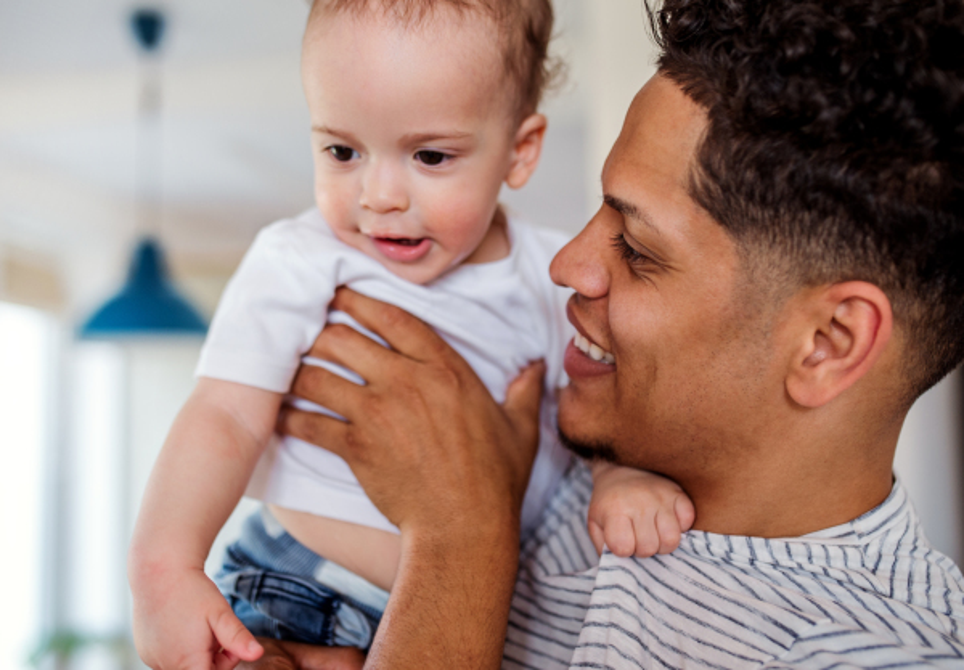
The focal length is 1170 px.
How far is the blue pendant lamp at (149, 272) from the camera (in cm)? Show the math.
Edges: (145, 8), (145, 335)
True span ≈ 37.3 cm
Span in pixels = 335 - 8 = 327 px
Depth = focal length · true span / span in pixels = 1170 · 37.3 / 327 = 133.5 cm
